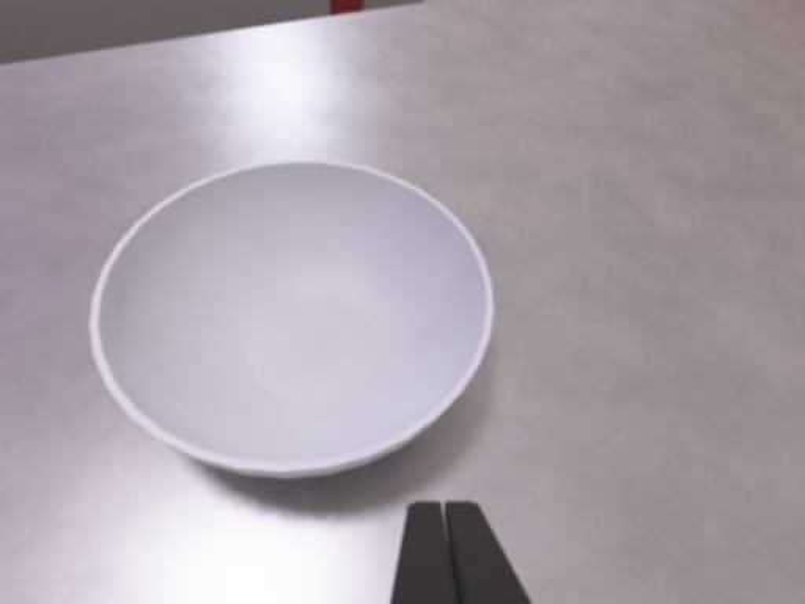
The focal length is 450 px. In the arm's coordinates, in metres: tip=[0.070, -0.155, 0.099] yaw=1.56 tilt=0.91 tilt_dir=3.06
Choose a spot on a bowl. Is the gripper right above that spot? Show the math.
Bowl: at (291, 316)
Going straight down, the gripper lands at: (389, 583)
Error right in the picture ≈ -0.059 m
Error up in the picture ≈ 0.137 m
Picture right, in the arm's axes = (cos(yaw), sin(yaw)) = (cos(1.56), sin(1.56)) = (0.011, 1.000)
Picture up, in the arm's axes = (-sin(yaw), cos(yaw)) = (-1.000, 0.011)
Move = error right × picture right + error up × picture up = -0.059 × (0.011, 1.000) + 0.137 × (-1.000, 0.011) = (-0.138, -0.057) m
Goal = tip + move = (0.070, -0.155) + (-0.138, -0.057) = (-0.068, -0.212) m
Length of the move = √((-0.138)² + (-0.057)²) = 0.149 m
Lined up (within 0.02 m)? 0.149 ≥ 0.02, so no
